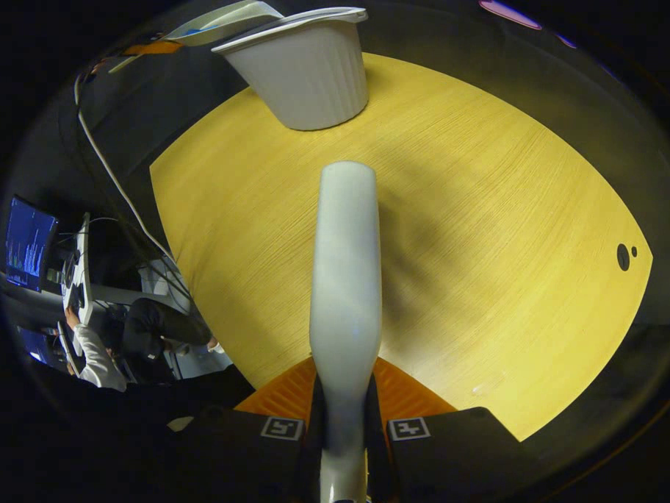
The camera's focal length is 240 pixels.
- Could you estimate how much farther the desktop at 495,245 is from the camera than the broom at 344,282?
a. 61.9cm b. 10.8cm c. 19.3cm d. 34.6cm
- b
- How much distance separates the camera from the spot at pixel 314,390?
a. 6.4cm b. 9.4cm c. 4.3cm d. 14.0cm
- b
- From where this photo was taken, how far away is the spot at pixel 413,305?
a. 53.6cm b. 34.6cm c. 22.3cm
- c
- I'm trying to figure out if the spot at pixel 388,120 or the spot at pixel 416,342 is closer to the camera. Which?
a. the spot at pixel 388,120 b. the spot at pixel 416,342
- b
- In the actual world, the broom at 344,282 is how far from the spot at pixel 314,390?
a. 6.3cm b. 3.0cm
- a
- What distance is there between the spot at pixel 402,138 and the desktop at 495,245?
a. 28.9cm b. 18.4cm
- b
